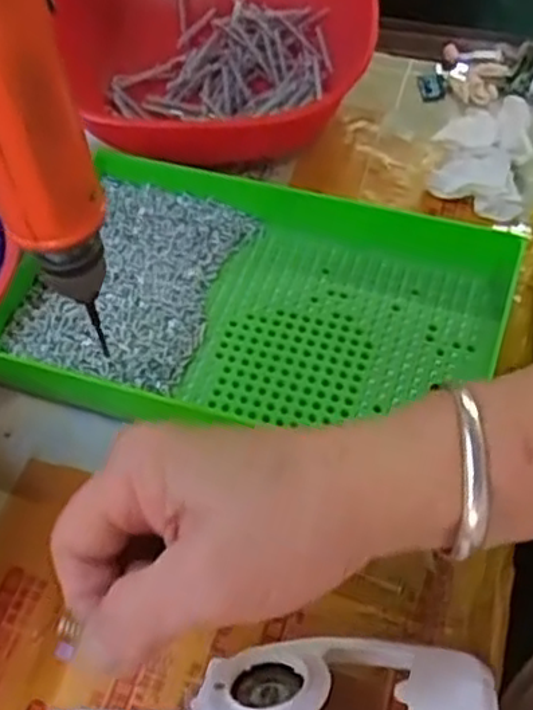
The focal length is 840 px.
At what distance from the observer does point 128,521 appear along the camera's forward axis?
0.868ft

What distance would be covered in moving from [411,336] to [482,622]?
0.476 ft

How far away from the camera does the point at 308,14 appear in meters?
0.55

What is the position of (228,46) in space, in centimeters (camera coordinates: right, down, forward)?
(-2.4, -19.8, 54.5)

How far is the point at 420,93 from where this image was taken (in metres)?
0.56

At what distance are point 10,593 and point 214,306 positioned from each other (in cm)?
17.3

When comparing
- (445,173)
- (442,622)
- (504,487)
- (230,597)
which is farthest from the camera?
(445,173)

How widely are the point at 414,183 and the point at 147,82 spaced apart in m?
0.19

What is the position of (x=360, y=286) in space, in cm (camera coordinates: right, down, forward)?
(5.0, -3.6, 44.5)

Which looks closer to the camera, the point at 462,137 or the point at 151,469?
the point at 151,469

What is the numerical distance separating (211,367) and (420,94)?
0.26 m

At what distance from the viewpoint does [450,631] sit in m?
0.35

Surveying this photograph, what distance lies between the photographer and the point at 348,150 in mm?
519

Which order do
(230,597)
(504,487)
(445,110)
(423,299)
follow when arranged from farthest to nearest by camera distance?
(445,110) > (423,299) > (504,487) > (230,597)

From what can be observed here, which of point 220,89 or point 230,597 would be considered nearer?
point 230,597

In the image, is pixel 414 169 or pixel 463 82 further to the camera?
pixel 463 82

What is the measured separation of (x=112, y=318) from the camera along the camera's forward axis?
42.5 centimetres

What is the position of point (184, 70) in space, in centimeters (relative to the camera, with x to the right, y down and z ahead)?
(-5.3, -18.5, 55.0)

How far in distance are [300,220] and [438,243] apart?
0.08 m

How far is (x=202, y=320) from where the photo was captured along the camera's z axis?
1.419 feet

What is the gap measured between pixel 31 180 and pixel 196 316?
0.18 metres

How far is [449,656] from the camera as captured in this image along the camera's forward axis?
31.4cm

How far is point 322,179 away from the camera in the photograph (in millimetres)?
525
